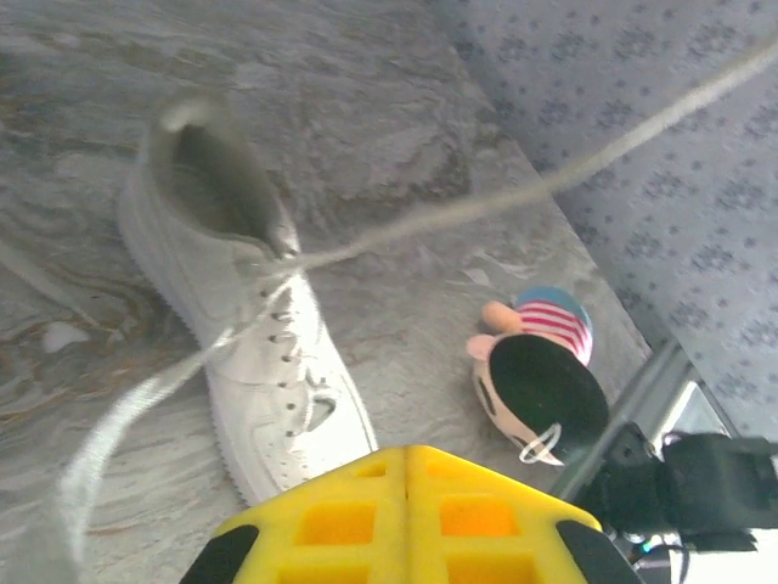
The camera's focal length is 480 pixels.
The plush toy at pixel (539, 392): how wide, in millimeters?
Around 91 mm.

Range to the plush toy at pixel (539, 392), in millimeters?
Around 366 mm.

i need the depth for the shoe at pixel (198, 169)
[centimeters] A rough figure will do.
Around 32 cm.

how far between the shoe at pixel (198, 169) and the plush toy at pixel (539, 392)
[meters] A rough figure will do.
Around 0.29 m.

